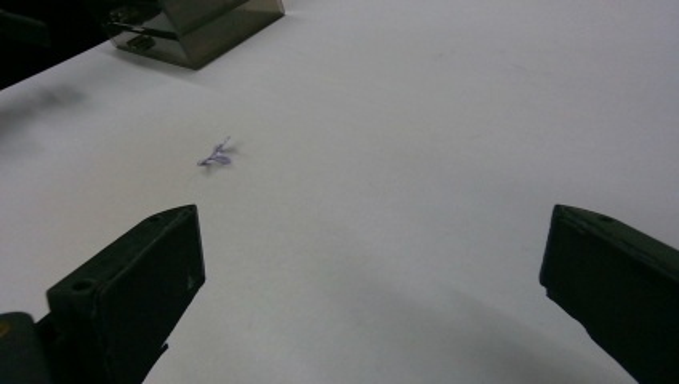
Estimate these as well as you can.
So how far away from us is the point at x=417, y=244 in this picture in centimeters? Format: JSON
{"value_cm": 15.2}

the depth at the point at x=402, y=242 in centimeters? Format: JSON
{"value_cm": 15.4}

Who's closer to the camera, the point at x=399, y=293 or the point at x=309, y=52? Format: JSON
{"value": "point at x=399, y=293"}

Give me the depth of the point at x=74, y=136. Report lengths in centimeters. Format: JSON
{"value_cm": 31.9}

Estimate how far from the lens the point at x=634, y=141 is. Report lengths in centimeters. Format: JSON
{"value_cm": 16.3}

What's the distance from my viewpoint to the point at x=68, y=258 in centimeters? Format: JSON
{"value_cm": 20.1}

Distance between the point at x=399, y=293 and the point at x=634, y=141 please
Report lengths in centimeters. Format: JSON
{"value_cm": 13.4}

